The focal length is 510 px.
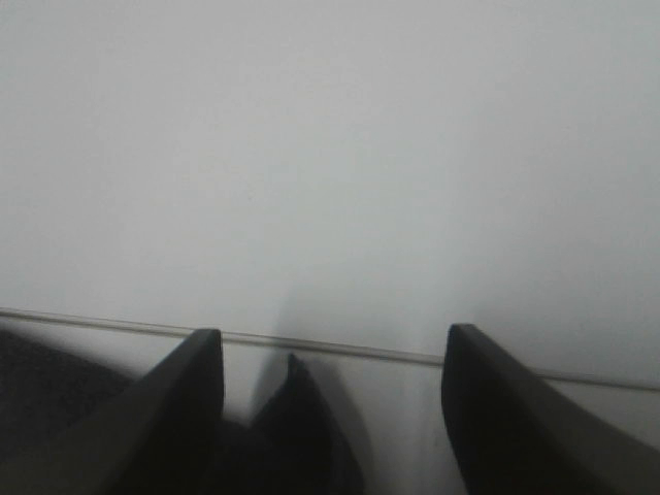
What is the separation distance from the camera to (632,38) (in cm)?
18.3

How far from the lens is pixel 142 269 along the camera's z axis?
0.552 ft

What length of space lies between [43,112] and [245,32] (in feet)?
0.298

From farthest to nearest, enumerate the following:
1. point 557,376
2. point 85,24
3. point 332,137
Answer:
point 85,24 → point 332,137 → point 557,376

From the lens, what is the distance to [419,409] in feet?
0.432

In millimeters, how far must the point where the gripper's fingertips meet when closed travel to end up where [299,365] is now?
24

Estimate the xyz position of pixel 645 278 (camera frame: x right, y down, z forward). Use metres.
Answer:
(0.084, 0.013, 0.139)

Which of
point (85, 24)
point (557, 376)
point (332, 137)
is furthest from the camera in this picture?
point (85, 24)

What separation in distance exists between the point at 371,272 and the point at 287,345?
0.107 ft

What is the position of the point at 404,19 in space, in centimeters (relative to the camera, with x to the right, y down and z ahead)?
(3.0, -8.4, 20.8)

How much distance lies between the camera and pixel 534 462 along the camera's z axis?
0.249 ft

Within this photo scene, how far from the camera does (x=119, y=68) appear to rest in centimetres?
22.4

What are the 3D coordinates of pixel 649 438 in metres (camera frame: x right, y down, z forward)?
(0.074, 0.048, 0.120)

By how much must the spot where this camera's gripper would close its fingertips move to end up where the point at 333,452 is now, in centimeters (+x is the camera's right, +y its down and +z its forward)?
(0.1, 2.3, 0.6)

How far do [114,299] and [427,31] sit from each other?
150mm

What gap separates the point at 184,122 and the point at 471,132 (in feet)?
0.353

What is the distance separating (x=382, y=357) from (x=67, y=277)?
0.107 meters

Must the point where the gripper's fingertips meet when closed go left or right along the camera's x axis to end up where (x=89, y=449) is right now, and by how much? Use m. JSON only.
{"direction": "left", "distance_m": 0.033}

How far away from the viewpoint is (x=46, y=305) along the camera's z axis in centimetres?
16.8

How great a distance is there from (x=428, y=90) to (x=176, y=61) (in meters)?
0.108

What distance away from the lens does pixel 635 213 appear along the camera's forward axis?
14.9 centimetres

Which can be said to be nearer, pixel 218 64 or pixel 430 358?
pixel 430 358

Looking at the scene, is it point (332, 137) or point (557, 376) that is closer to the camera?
point (557, 376)

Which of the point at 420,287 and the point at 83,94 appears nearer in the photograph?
the point at 420,287

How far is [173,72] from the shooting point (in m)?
0.216

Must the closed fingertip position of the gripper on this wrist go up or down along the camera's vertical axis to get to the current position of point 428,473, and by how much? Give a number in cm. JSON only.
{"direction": "down", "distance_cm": 2.7}

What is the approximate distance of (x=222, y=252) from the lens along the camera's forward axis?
6.54 inches
